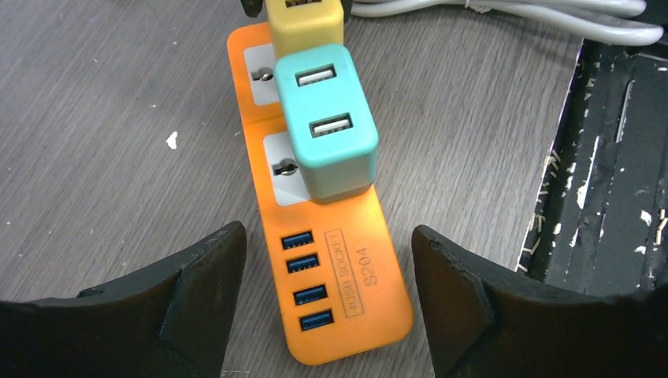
Q: The gripper should line up with the orange power strip @ 354,307; which way should it move sideways?
A: Right.
Q: Is the teal plug @ 327,118 within 20 centimeters of the gripper fingertips along a straight line? Yes or no?
A: Yes.
Q: in the photo, does the teal plug @ 327,118 have to go down or up to get to the orange power strip @ 354,307?
A: Down.
